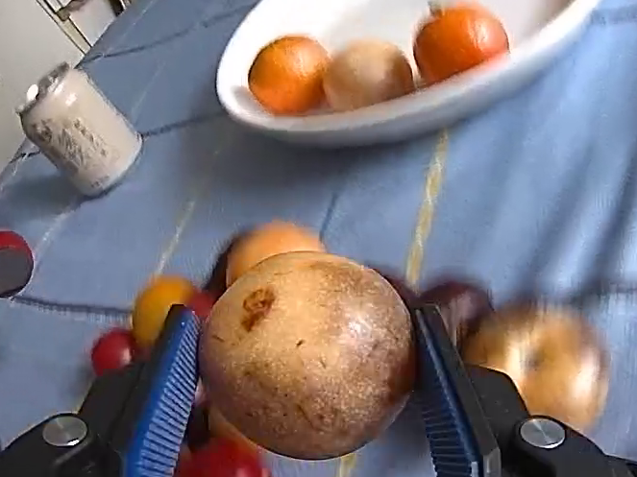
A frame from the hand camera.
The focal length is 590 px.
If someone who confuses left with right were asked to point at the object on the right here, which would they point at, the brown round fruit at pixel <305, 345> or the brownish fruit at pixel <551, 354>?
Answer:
The brown round fruit.
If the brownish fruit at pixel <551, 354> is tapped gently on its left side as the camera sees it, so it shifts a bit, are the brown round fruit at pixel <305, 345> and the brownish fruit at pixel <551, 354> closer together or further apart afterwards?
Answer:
Further apart.
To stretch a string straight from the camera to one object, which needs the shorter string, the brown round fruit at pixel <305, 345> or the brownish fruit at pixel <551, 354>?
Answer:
The brown round fruit.
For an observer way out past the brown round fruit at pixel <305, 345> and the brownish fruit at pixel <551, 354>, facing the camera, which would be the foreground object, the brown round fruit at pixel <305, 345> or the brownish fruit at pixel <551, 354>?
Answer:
The brownish fruit.
